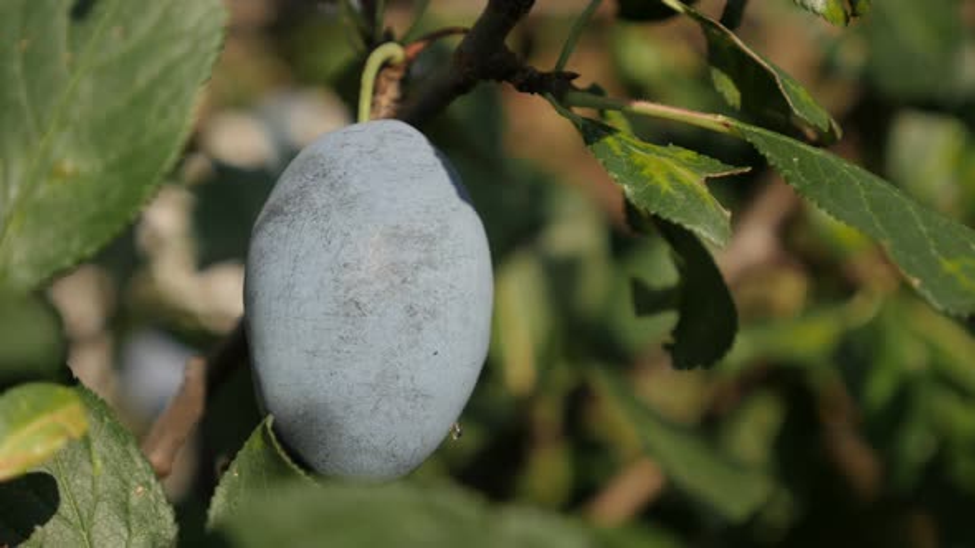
What distance separates the fruit stem at column 372, row 71 from the camera?
9.0 in.
please estimate depth for the plum at column 367, row 302
8.0 in.
How far are the fruit stem at column 372, row 71 and the green leaf in foreground at column 660, row 177 from each other?
1.7 in.
between the green leaf at column 691, row 458 and the green leaf in foreground at column 660, row 177 which is further from camera
The green leaf.
Is the distance from the camera to point column 73, row 294 smaller than the distance from the camera to point column 47, row 38?
No.
Estimate how far from the lens point column 904, row 372 is.
14.5 in.
